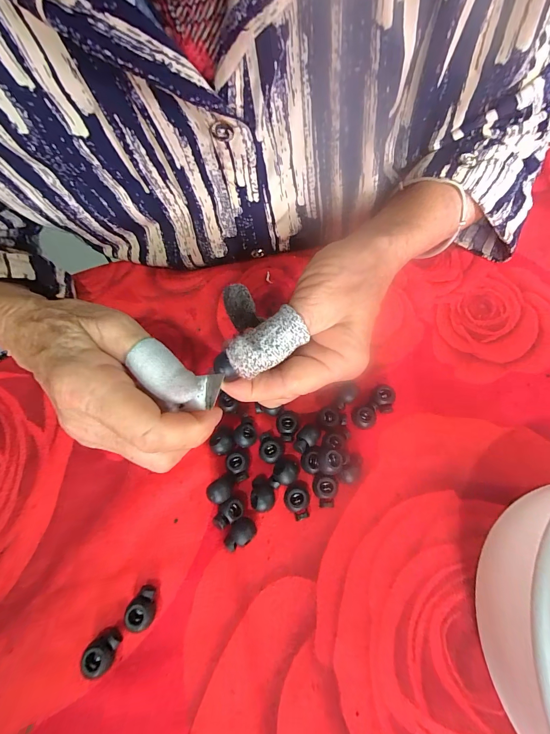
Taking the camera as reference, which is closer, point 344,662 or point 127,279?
point 344,662

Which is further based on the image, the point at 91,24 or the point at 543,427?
the point at 543,427

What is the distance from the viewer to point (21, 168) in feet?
0.600

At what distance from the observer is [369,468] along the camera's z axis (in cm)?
19.8

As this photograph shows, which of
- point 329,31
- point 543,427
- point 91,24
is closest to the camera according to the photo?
point 91,24

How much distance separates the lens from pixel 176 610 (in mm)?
169

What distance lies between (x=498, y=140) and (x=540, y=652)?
0.281 meters

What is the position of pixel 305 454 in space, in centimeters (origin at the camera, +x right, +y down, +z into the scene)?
(1.9, 5.5, 19.4)

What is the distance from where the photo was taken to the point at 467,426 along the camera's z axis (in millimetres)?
205

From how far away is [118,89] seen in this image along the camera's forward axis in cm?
15.3

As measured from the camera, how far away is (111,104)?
0.158 metres

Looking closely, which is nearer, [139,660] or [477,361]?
[139,660]

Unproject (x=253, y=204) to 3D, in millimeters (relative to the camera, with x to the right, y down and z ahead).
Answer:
(-15, -112, 211)

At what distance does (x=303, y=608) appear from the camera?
0.555ft

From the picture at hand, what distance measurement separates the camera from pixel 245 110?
163mm

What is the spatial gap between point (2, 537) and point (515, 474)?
31.7 centimetres

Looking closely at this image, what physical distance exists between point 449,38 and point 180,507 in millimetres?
300

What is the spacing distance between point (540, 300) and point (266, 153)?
0.748ft

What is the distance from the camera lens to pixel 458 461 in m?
0.195

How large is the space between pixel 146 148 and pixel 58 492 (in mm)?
217

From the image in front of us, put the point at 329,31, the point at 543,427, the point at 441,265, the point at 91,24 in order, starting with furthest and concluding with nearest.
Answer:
the point at 441,265, the point at 543,427, the point at 329,31, the point at 91,24

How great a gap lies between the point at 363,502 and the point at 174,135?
0.242m

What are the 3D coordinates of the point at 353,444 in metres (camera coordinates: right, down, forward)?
(0.052, 0.052, 0.206)
